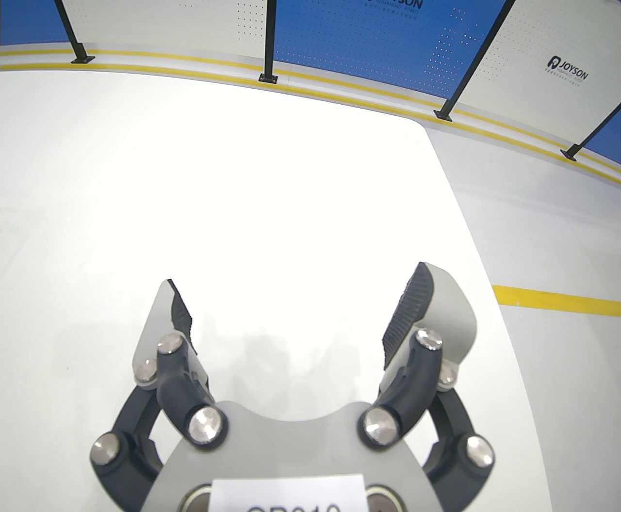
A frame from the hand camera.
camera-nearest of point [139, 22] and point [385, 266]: point [385, 266]
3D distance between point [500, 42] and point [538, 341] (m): 2.01
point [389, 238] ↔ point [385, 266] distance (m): 0.04
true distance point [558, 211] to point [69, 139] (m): 2.52
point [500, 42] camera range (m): 1.54
